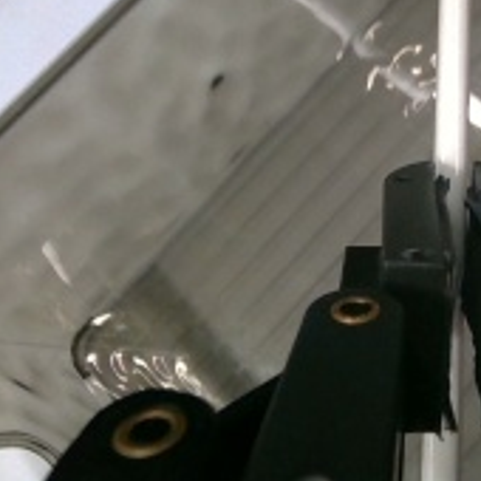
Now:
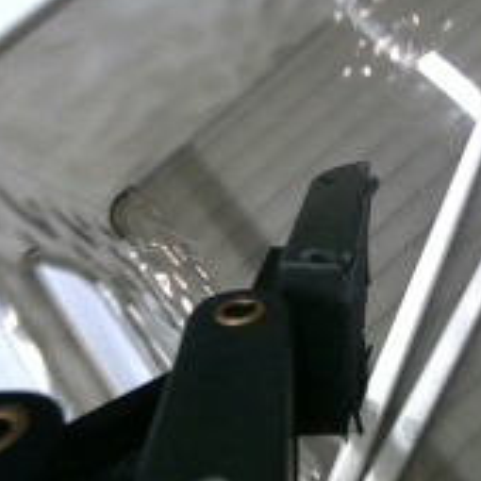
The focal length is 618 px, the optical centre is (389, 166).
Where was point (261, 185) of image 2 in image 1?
[230, 303]
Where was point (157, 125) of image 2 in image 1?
[111, 254]
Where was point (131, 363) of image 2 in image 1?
out of view
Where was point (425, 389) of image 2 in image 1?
out of view
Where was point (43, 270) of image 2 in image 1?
out of view
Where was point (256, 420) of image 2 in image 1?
on the gripper
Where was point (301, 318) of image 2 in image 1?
on the gripper
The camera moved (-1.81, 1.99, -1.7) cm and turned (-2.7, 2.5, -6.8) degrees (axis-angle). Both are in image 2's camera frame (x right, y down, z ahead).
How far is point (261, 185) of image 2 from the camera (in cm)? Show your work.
Same point in image 1: (230, 303)
Lens distortion: small
Corrected for the turn = (230, 303) rotated by (2.7, -2.5, 6.8) degrees = (189, 253)
Shift in x = 189 - 261 = -72 px
Pixels from centre = 189 - 389 = -200 px
Depth = (focal length · move right - pixels from centre · move ahead) / shift = (618 · (-1.81) - (-200) · (-1.7)) / (-72) = (-1118.58 - 340) / (-72) = -1458.58 / (-72) = 20.3 cm
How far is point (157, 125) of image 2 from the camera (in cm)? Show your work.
Same point in image 1: (111, 254)
Lens distortion: small
Corrected for the turn = (111, 254) rotated by (2.7, -2.5, 6.8) degrees = (72, 190)
Shift in x = 72 - 157 = -85 px
Pixels from centre = 72 - 389 = -317 px
Depth = (focal length · move right - pixels from centre · move ahead) / shift = (618 · (-1.81) - (-317) · (-1.7)) / (-85) = (-1118.58 - 538.9) / (-85) = -1657.48 / (-85) = 19.5 cm
